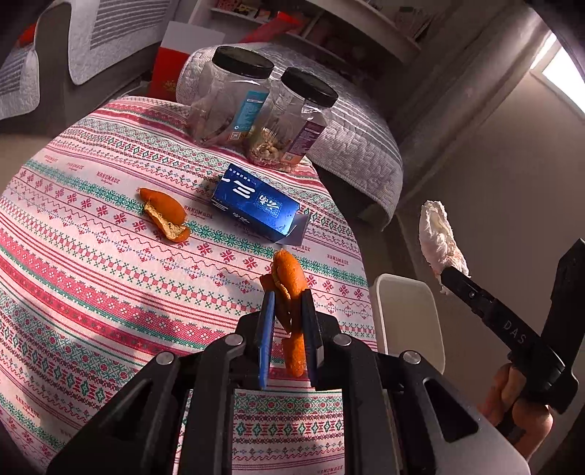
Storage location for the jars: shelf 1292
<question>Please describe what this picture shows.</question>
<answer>A table with a patterned cloth holds two clear jars, a blue box and pieces of orange peel, while one gripper reaches over the table and another at the right holds a crumpled white item near a white bin.</answer>
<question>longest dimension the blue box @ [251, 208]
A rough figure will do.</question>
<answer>11 centimeters.</answer>
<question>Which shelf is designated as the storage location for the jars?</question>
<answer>Shelf 1292</answer>
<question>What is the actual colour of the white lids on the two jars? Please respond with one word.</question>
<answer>Black</answer>
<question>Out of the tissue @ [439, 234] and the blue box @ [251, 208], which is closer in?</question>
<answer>The tissue.</answer>
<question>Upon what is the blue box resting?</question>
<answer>On the patterned tablecloth</answer>
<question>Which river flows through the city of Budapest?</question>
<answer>The Danube flows through Budapest.</answer>
